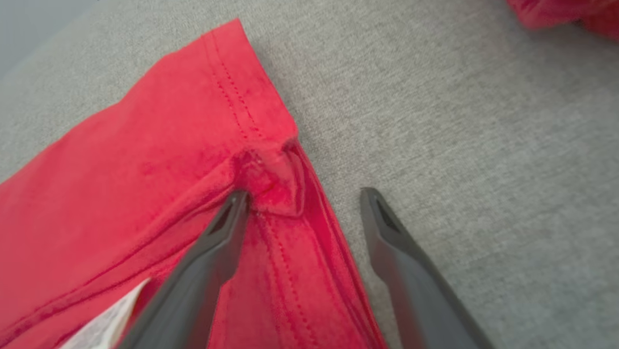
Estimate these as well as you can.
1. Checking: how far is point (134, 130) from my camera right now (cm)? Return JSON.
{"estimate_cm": 12.0}
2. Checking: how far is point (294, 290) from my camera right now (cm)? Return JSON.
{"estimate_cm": 8.6}
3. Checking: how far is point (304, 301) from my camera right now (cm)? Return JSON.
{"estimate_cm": 8.5}
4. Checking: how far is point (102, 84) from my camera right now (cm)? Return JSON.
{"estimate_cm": 16.5}
